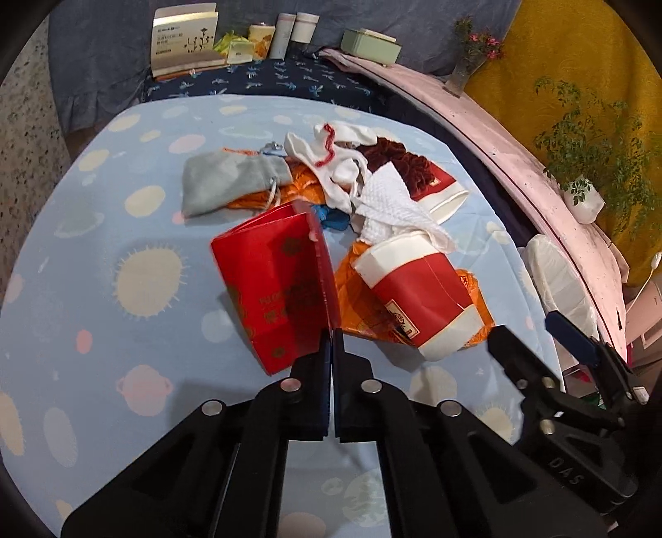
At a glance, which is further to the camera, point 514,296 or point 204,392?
point 514,296

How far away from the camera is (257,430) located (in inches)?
2.19

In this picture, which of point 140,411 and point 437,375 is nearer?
point 140,411

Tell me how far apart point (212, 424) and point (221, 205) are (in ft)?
0.567

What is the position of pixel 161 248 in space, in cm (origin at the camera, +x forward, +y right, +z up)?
(17.4, -14.0, 1.6)

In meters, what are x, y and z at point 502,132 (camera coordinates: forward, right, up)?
(0.768, 0.711, 0.568)

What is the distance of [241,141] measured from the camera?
273mm

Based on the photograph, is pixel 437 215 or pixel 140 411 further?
pixel 437 215

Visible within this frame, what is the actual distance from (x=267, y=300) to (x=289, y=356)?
0.039 metres

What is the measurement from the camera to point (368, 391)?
7.4 centimetres

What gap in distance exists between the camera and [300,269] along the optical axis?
0.128 metres

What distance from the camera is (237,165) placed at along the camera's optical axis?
209 mm

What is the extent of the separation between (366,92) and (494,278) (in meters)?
0.678

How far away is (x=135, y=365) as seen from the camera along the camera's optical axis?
0.124m

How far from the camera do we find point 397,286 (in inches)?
6.11

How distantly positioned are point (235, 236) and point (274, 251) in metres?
0.021

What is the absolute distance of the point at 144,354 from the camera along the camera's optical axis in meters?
0.130

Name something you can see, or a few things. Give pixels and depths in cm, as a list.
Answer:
- folded red paper bag (273, 286): 12.7 cm
- grey pouch (224, 182): 19.4 cm
